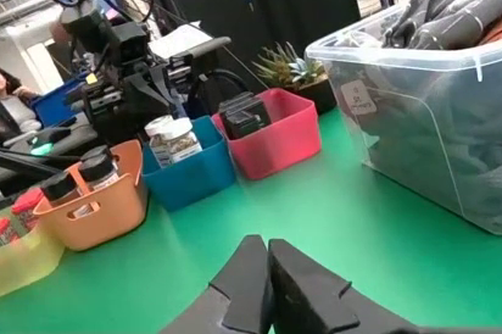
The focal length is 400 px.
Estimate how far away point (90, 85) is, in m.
0.580
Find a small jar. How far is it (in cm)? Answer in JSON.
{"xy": [179, 138], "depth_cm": 54.2}
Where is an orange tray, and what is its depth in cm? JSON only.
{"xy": [117, 201], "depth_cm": 54.3}
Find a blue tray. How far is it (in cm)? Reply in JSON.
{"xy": [193, 178], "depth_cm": 55.5}
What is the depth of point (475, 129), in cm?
26.2
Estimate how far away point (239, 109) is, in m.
0.589
